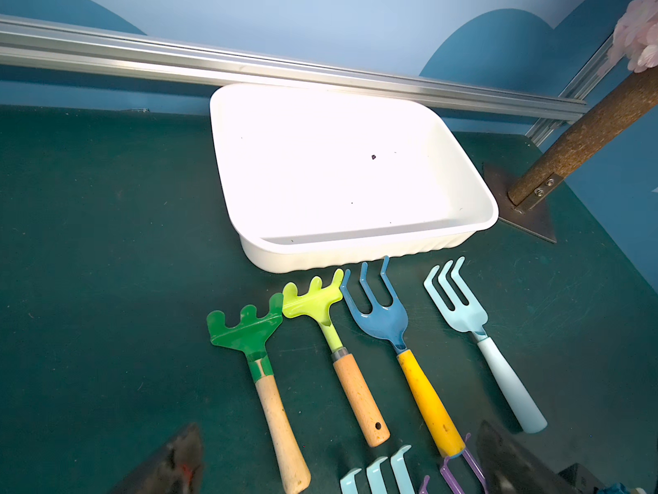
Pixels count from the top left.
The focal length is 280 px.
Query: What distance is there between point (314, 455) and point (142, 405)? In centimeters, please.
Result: 15 centimeters.
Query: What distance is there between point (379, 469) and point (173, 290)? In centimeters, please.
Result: 25 centimeters.
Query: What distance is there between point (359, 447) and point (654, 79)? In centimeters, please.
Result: 49 centimeters.
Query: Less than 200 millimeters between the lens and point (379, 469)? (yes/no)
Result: No.
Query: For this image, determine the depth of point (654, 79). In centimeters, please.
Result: 30 centimeters.
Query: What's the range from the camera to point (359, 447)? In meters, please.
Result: 0.25 meters.
